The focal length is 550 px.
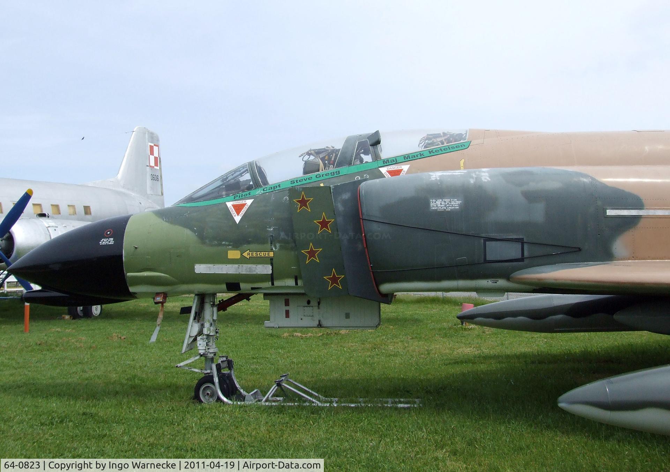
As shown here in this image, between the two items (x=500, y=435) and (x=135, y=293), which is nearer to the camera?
(x=500, y=435)

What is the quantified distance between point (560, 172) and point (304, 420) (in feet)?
12.6

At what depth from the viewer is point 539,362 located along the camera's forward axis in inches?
365

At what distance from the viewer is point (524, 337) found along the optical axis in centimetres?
1206

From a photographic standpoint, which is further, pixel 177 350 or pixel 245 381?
pixel 177 350

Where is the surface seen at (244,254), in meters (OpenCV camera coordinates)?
(-1.06, 0.22, 6.47)

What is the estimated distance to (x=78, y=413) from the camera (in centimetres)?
610

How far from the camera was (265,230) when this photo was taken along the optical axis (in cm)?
647

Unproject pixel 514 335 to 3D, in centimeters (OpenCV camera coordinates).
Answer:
(403, 223, 1241)

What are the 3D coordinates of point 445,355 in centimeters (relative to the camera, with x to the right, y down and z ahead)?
(200, 217, 1006)

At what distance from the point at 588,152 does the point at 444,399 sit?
3427 millimetres

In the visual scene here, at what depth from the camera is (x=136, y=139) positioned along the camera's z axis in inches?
1014

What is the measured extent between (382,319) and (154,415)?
9.99m

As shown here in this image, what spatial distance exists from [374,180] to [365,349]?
5.38 m

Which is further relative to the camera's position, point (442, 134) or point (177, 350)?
point (177, 350)

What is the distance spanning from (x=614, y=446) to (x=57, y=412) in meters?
5.67

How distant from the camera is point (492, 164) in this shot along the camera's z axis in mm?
6562

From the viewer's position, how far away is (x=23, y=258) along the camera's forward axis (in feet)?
22.9

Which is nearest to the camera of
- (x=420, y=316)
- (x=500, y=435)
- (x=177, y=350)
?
(x=500, y=435)

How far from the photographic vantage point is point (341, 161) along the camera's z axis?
6.66 meters

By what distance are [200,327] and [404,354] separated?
4658 millimetres

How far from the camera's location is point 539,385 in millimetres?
7293

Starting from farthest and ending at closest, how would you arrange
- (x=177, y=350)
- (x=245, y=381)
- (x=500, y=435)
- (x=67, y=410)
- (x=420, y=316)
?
1. (x=420, y=316)
2. (x=177, y=350)
3. (x=245, y=381)
4. (x=67, y=410)
5. (x=500, y=435)
